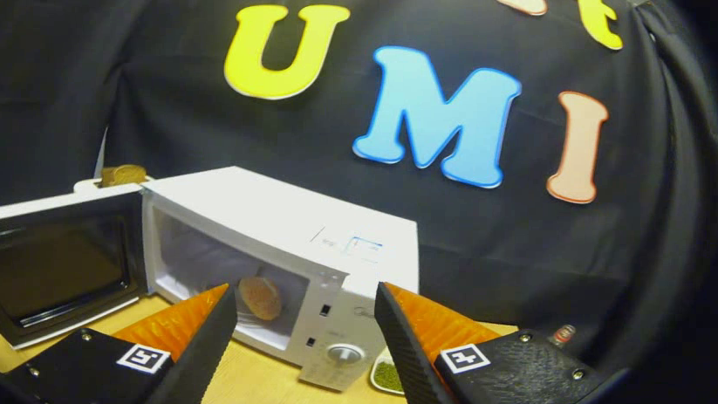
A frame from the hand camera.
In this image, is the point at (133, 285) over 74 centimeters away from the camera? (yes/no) no
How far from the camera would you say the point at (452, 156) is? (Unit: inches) 22.1 inches
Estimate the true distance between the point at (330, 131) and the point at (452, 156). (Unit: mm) 273 millimeters
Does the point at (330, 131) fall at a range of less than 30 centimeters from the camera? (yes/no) no
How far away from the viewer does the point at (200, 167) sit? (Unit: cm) 65.8 centimeters
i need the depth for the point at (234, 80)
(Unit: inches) 23.1 inches
